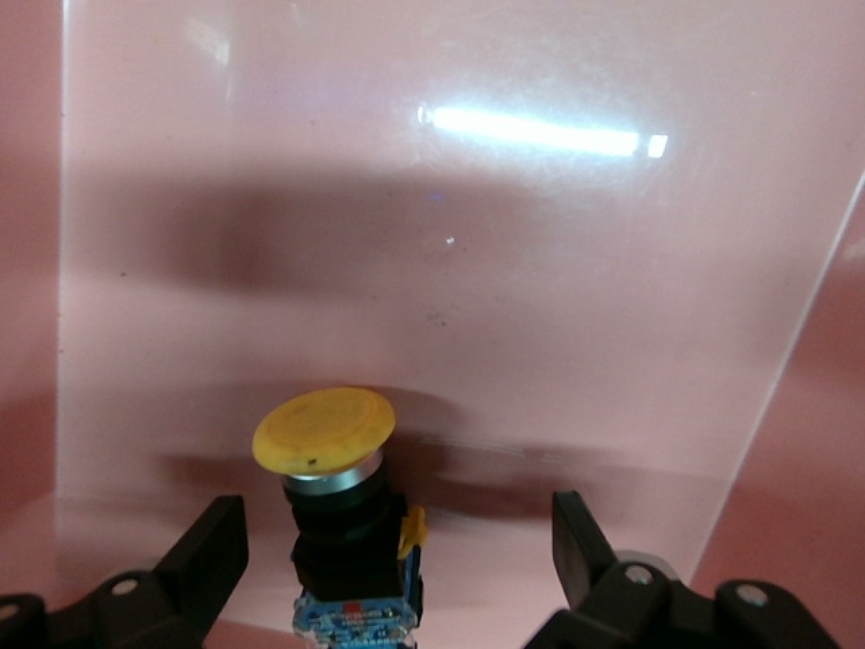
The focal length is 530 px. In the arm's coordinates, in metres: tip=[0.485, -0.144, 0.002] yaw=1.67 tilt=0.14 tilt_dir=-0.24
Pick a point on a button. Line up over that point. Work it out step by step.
Button: pixel (345, 519)
Spot straight below the gripper: (401, 517)
Offset right in the image ≈ -0.013 m
Offset up in the image ≈ 0.010 m
Image right, in the arm's axes = (cos(yaw), sin(yaw)) = (cos(1.67), sin(1.67)) = (-0.099, 0.995)
Image up, in the arm's axes = (-sin(yaw), cos(yaw)) = (-0.995, -0.099)
Move = offset right * image right + offset up * image up = -0.013 * (-0.099, 0.995) + 0.010 * (-0.995, -0.099) = (-0.009, -0.014) m
New position = tip + move = (0.485, -0.144) + (-0.009, -0.014) = (0.476, -0.158) m
Length of the move = sqrt((-0.009)^2 + (-0.014)^2) = 0.017 m
Lined up before the move (within 0.02 m)? 0.017 < 0.02, so yes
